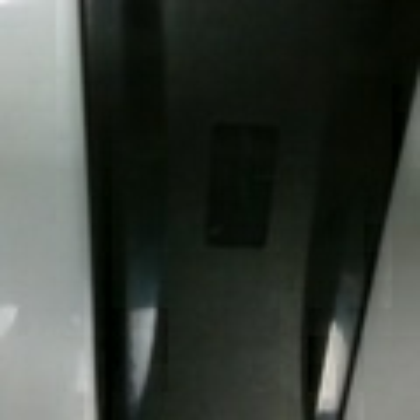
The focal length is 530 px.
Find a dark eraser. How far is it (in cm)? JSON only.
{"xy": [239, 183], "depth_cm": 8.3}
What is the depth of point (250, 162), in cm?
8.1
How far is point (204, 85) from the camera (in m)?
0.08
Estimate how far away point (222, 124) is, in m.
0.08
